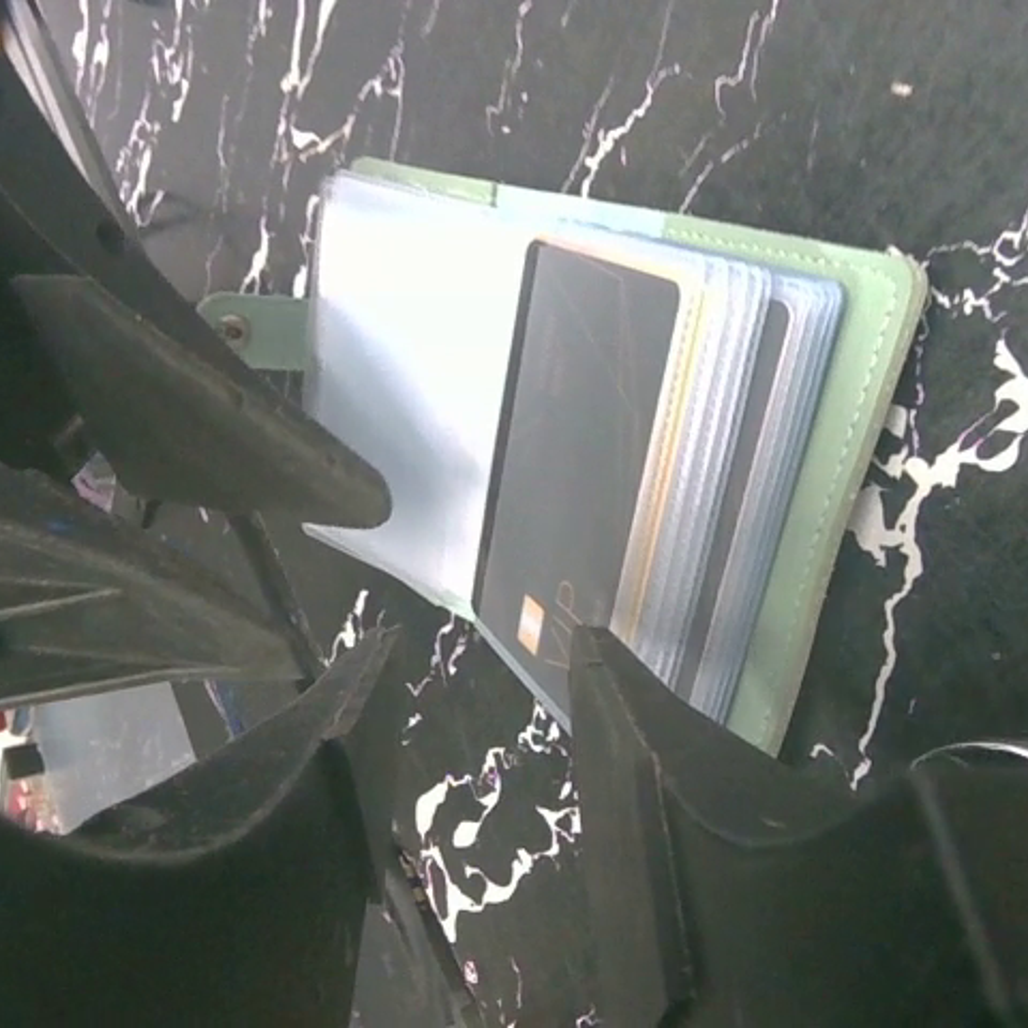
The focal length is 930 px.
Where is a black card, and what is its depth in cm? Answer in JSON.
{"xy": [600, 309], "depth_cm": 16.6}
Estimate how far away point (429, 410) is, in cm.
22.1
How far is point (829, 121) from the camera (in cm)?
15.2
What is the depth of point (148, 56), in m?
0.41
